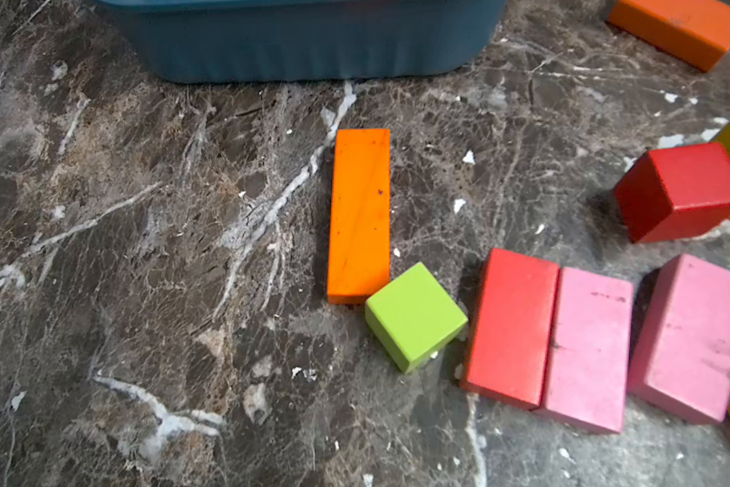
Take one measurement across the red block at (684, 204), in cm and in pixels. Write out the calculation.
True span ≈ 4.1 cm
Endpoints: (664, 149), (696, 236)
Span in pixels = √((696 - 664)² + (236 - 149)²) = 93 px
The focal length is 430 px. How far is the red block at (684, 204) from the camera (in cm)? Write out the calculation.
Distance = focal length · true span / span in pixels = 430 · 4.1 / 93 = 19.0 cm
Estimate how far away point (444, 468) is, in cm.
17.8
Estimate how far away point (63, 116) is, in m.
0.280
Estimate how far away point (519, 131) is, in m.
0.233
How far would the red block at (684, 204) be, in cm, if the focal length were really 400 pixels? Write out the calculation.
Distance = focal length · true span / span in pixels = 400 · 4.1 / 93 = 17.6 cm
